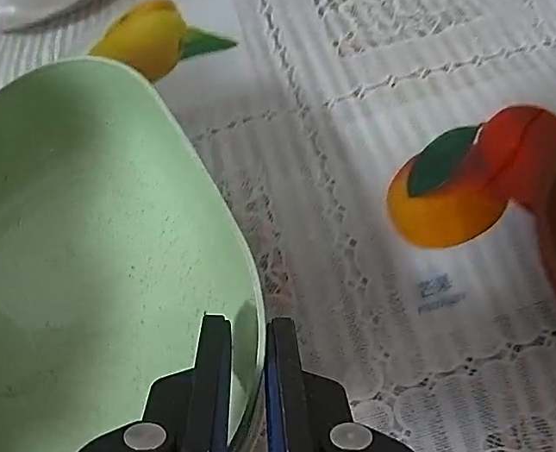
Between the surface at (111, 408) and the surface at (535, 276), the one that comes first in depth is the surface at (111, 408).
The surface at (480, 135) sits 19.1 cm from the camera.
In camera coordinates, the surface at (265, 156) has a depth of 20.7 cm.
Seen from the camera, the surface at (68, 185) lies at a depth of 16.4 cm.
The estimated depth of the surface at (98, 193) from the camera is 16.1 cm.
